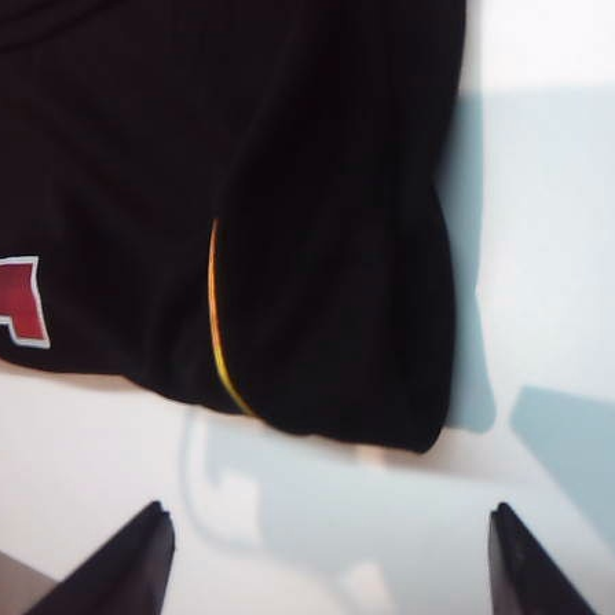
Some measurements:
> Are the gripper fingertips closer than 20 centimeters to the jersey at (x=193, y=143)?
Yep
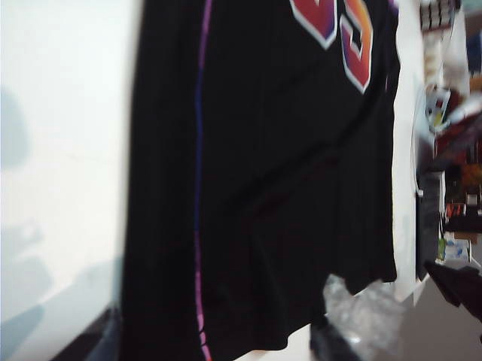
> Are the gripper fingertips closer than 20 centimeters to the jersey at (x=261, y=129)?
Yep
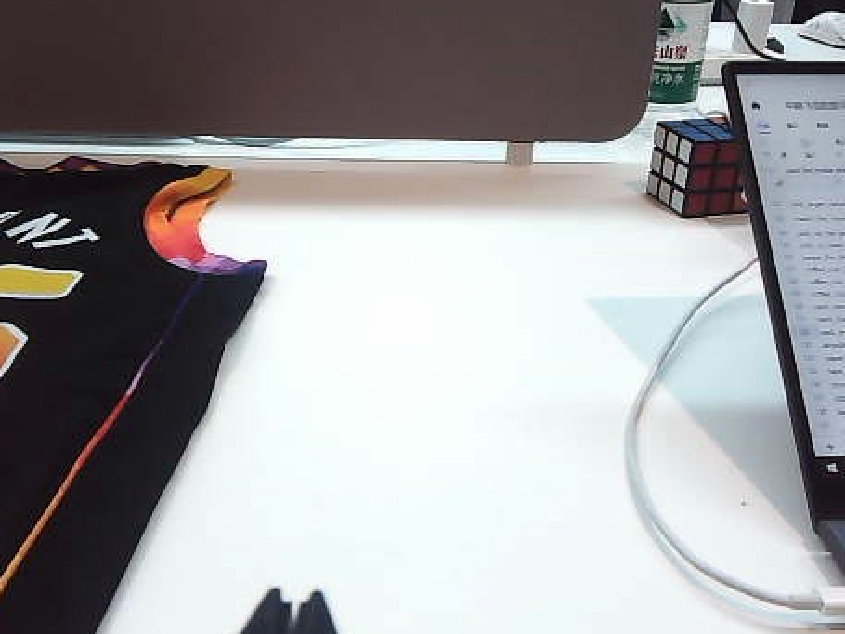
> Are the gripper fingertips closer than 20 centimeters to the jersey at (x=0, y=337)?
Nope
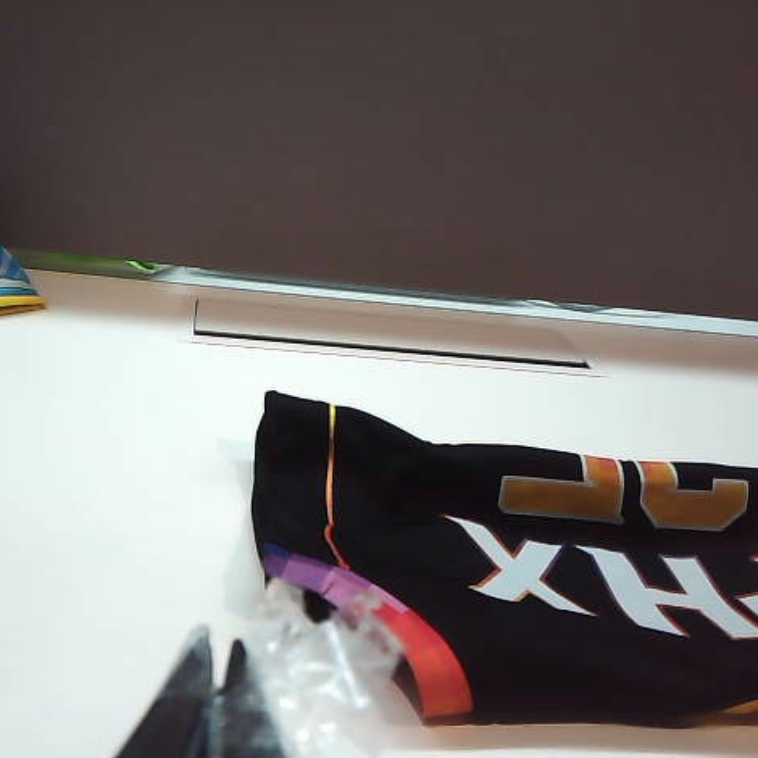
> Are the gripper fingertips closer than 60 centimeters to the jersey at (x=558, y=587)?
Yep
